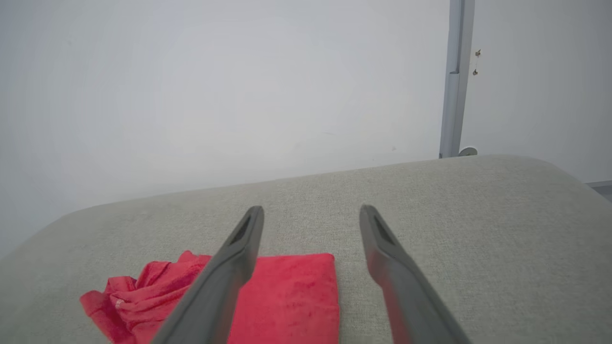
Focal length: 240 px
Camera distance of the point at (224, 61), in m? Looks like 0.485 m.
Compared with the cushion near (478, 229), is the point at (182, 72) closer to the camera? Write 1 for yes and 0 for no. 0
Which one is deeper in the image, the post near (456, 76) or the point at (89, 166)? The point at (89, 166) is further away.
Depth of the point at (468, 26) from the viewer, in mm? The depth is 424 mm.
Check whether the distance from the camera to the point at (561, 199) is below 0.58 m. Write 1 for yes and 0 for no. 1
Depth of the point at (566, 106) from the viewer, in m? Roughly 0.481 m.
